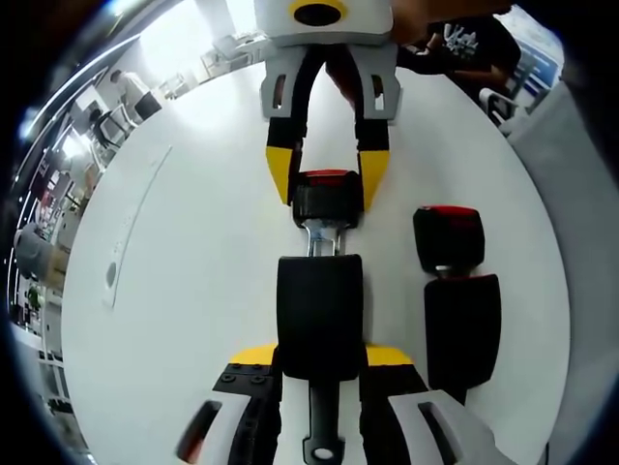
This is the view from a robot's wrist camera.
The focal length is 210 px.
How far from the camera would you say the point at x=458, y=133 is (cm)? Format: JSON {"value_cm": 18.7}
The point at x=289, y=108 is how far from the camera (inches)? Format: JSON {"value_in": 4.9}
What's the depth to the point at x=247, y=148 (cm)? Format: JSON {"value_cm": 21.9}
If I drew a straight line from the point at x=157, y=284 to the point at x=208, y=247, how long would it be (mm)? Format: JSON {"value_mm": 80}
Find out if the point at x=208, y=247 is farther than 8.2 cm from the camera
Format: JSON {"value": true}
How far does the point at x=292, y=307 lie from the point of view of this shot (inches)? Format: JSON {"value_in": 4.2}
